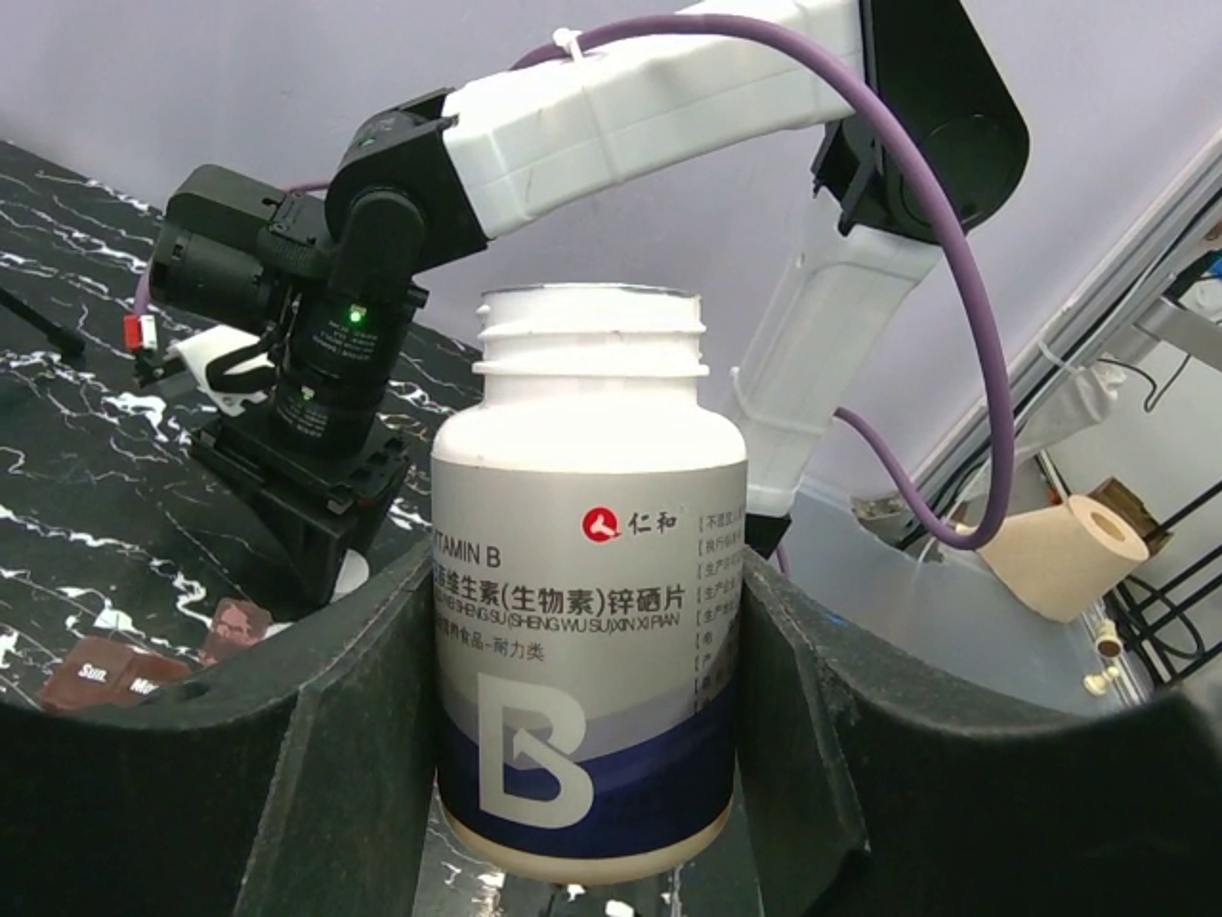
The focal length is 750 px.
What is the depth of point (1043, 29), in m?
0.583
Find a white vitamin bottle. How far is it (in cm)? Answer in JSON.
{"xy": [592, 488], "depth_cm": 9.9}
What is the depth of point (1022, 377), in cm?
71.6
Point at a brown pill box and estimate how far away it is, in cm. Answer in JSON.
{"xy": [104, 669], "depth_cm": 37.3}
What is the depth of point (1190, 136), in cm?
60.4
